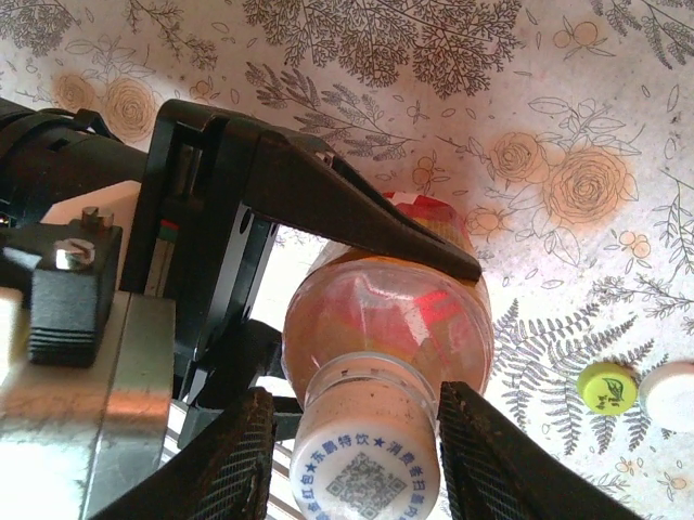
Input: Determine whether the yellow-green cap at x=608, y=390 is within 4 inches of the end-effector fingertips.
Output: no
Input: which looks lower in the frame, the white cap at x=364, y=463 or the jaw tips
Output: The white cap at x=364, y=463.
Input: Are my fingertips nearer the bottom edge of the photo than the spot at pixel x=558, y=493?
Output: No.
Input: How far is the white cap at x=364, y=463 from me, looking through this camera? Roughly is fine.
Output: Around 3 inches.
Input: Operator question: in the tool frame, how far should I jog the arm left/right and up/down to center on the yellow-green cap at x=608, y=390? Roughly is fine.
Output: 6 inches right, 4 inches down.
